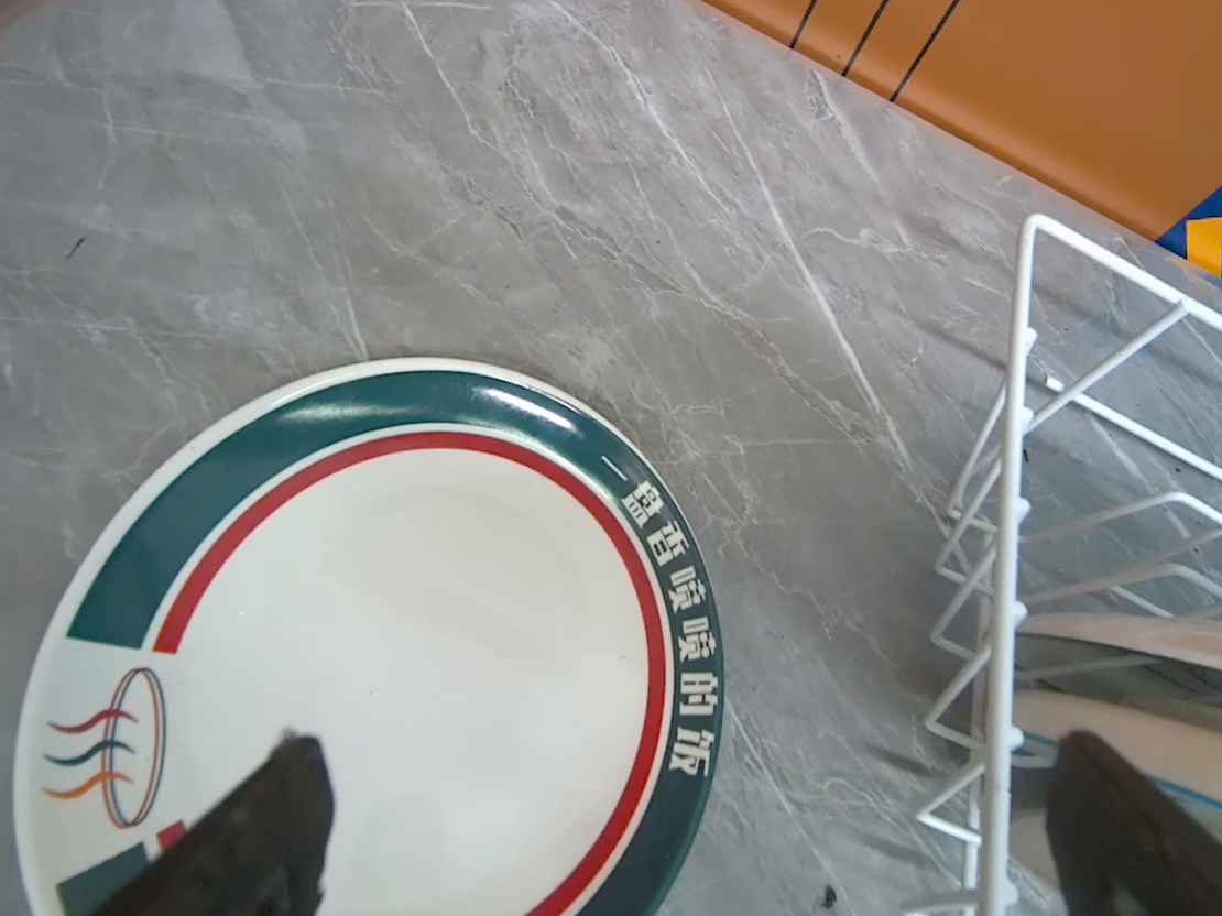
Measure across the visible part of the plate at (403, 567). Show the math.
True span ≈ 17.7 cm
Edge pixels: (69, 589), (706, 796)
Apparent span = sqrt((706 - 69)^2 + (796 - 589)^2) = 670 px
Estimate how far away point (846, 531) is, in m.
0.294
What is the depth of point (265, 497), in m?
0.223
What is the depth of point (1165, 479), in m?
0.367
